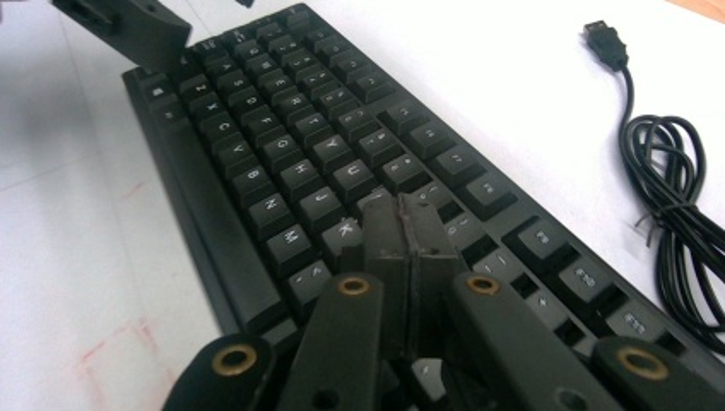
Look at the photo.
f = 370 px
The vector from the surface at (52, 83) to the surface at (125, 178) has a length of 0.12 m.
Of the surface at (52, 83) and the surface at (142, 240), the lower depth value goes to the surface at (142, 240).
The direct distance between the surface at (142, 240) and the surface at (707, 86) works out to 0.32 m.
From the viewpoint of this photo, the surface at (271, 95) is 0.19 m away.
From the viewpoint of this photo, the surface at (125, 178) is 0.19 m away.
